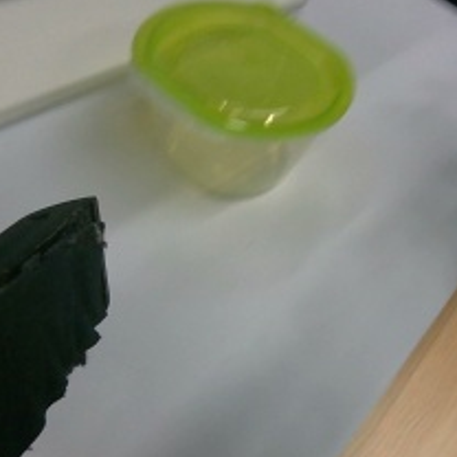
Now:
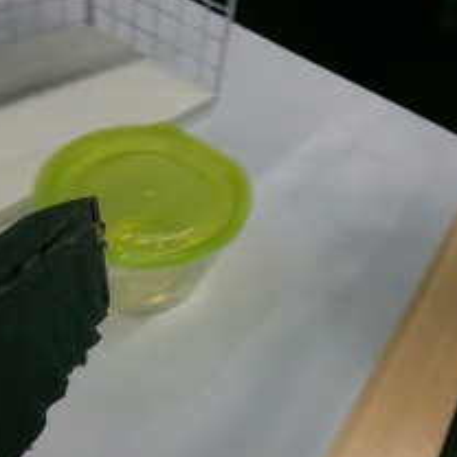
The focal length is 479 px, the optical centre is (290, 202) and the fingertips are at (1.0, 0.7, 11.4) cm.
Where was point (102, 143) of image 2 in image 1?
[200, 15]
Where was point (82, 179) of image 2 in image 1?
[179, 51]
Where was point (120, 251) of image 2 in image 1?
[216, 119]
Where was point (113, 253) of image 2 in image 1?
[209, 119]
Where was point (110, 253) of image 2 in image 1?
[206, 119]
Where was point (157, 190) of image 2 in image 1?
[255, 66]
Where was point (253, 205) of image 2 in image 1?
[354, 98]
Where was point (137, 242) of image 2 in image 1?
[232, 113]
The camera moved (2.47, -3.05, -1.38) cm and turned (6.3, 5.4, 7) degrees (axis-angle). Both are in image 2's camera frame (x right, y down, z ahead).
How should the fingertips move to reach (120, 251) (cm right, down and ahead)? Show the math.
Match in image 1: (216, 119)
Lens distortion: small
Corrected for the turn = (216, 119) rotated by (-6.3, -5.4, -7) degrees = (164, 184)
Shift in y = 184 - 251 = -67 px
Pixels from centre = 184 - 202 = -18 px
Depth = (focal length * move down - pixels from centre * move ahead) / shift = (479 * (-3.05) - (-18) * (-1.38)) / (-67) = (-1460.95 - 24.84) / (-67) = -1485.79 / (-67) = 22.2 cm
Right of the camera = (x - centre x) * depth / focal length = (120 - 290) * 22.2 / 479 = -7.9 cm
Down from the camera = (y - centre y) * depth / focal length = (251 - 202) * 22.2 / 479 = 2.3 cm
From the fingertips = (right, down, depth) - fingertips = (-7.9, 2.3, 22.2) - (1.0, 0.7, 11.4) = (-8.9, 1.6, 10.8) cm
If I closed now, would that point be between the fingertips? no
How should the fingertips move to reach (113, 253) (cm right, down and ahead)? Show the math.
Match in image 1: (209, 119)
Lens distortion: small
Corrected for the turn = (209, 119) rotated by (-6.3, -5.4, -7) degrees = (157, 184)
Shift in y = 184 - 253 = -69 px
Pixels from centre = 184 - 202 = -18 px
Depth = (focal length * move down - pixels from centre * move ahead) / shift = (479 * (-3.05) - (-18) * (-1.38)) / (-69) = (-1460.95 - 24.84) / (-69) = -1485.79 / (-69) = 21.5 cm
Right of the camera = (x - centre x) * depth / focal length = (113 - 290) * 21.5 / 479 = -7.9 cm
Down from the camera = (y - centre y) * depth / focal length = (253 - 202) * 21.5 / 479 = 2.3 cm
From the fingertips = (right, down, depth) - fingertips = (-7.9, 2.3, 21.5) - (1.0, 0.7, 11.4) = (-8.9, 1.6, 10.1) cm
If I closed now, would that point be between the fingertips? no
